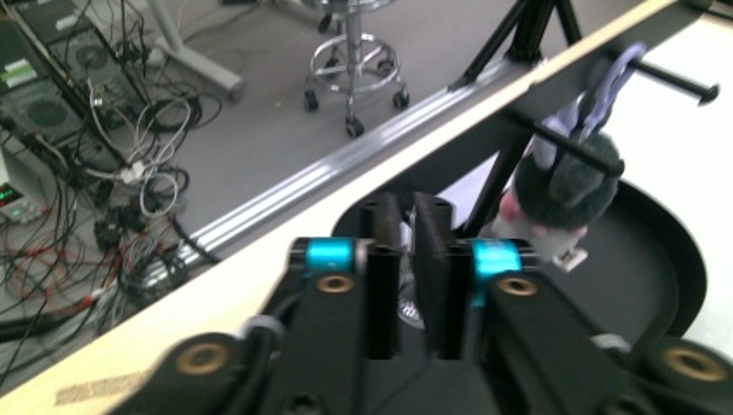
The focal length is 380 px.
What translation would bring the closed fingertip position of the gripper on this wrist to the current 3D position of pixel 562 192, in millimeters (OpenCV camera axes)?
(92, -15, 81)

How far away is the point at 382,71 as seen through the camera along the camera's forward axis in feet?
4.65

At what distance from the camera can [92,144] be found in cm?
113.7

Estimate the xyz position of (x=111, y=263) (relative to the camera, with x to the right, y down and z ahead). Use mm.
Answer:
(-714, 158, 1042)

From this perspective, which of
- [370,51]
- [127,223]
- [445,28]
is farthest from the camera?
[445,28]

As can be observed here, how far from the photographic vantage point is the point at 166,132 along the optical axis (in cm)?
131.8

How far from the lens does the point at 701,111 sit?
1.336ft

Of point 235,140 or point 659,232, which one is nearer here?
point 659,232

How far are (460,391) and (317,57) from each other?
143.6 centimetres

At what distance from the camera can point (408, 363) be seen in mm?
270

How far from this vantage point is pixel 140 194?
1147mm

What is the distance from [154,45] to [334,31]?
75.5 centimetres

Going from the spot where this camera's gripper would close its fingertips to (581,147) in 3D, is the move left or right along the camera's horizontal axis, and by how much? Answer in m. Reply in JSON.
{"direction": "right", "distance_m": 0.071}

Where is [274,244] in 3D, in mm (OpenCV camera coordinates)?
(-87, 35, 352)

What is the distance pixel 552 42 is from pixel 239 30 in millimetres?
1375

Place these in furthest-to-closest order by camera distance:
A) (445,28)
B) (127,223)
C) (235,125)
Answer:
(445,28) > (235,125) > (127,223)

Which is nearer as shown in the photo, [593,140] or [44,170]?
[593,140]

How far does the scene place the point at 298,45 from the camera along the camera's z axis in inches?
62.88

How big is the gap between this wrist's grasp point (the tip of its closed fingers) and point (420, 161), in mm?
23

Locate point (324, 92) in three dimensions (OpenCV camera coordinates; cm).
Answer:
(-16.2, -43.5, 142.1)

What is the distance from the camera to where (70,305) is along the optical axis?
0.99m

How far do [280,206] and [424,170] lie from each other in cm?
105.8

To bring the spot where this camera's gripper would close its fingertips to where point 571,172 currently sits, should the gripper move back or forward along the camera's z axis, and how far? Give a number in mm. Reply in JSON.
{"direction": "forward", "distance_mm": 72}

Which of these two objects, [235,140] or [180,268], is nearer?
[180,268]

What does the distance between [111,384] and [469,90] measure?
53.83 inches

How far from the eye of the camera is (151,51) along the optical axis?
1.56 meters

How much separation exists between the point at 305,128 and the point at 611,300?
3.801ft
